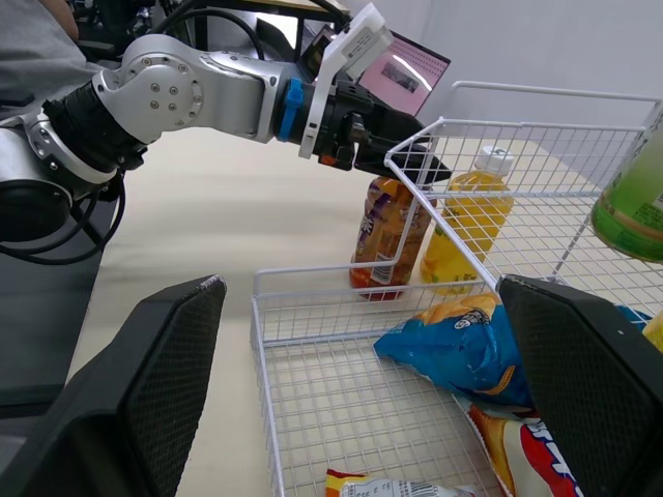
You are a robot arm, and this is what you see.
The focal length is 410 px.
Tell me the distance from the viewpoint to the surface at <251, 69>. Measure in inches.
11.7 in

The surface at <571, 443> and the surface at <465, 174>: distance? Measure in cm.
32.6 cm

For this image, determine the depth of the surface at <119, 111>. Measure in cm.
28.0 cm

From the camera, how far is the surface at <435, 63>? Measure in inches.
41.4 in

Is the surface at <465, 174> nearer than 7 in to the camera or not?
no

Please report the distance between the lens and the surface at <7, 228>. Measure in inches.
11.0 in

